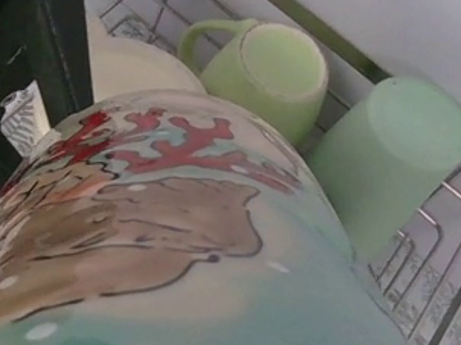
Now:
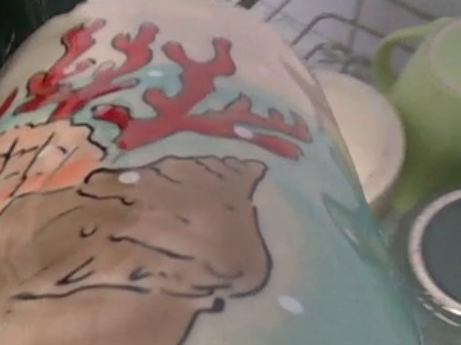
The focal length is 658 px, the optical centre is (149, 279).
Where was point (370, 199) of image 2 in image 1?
hidden
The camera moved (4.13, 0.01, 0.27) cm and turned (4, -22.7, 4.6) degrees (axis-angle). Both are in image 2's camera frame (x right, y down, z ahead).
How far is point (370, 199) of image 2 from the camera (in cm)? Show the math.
In image 1: hidden, so can't triangulate
Estimated depth ≈ 32.3 cm
